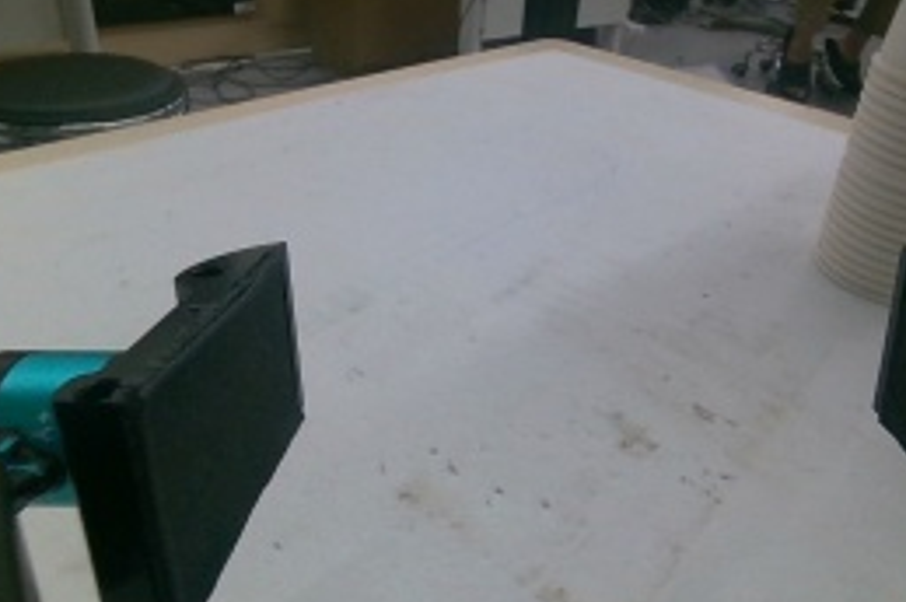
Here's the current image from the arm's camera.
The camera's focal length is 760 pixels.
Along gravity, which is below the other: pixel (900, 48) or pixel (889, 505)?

Pixel (889, 505).

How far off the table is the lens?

~6.5 in.

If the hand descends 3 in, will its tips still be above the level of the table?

Yes.

